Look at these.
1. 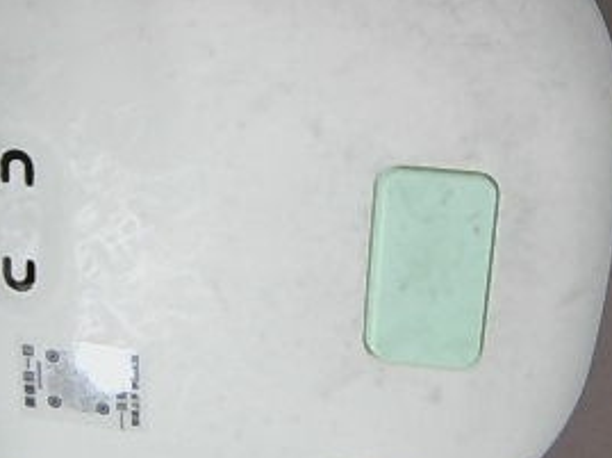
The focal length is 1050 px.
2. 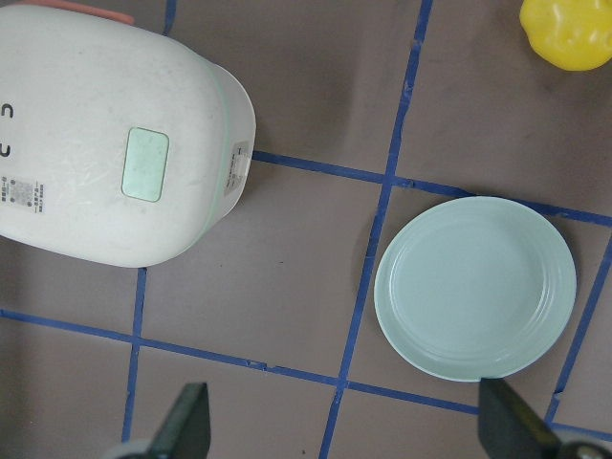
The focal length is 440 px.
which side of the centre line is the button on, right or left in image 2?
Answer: left
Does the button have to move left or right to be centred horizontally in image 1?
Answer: left
